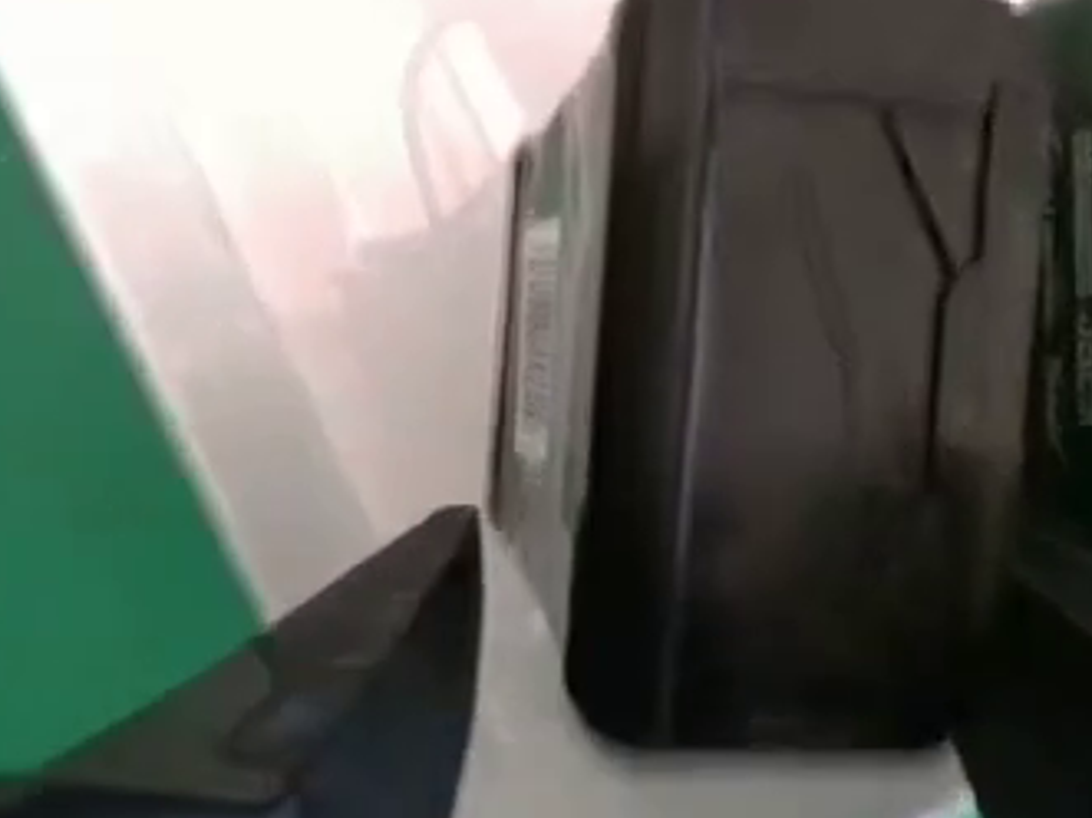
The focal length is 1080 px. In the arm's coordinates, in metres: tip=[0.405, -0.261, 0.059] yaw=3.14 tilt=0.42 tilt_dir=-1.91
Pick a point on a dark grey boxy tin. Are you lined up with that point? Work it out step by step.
Dark grey boxy tin: at (786, 338)
Going straight down, the gripper lands at: (693, 571)
Offset right in the picture ≈ -0.003 m
Offset up in the picture ≈ 0.021 m
Picture right, in the arm's axes = (cos(yaw), sin(yaw)) = (cos(3.14), sin(3.14)) = (-1.000, 0.002)
Picture up, in the arm's axes = (-sin(yaw), cos(yaw)) = (-0.002, -1.000)
Move = offset right × picture right + offset up × picture up = -0.003 × (-1.000, 0.002) + 0.021 × (-0.002, -1.000) = (0.003, -0.021) m
New position = tip + move = (0.405, -0.261) + (0.003, -0.021) = (0.408, -0.282) m
Distance to move = √(0.003² + (-0.021)²) = 0.021 m
Lined up (within 0.02 m)? 0.021 ≥ 0.02, so no
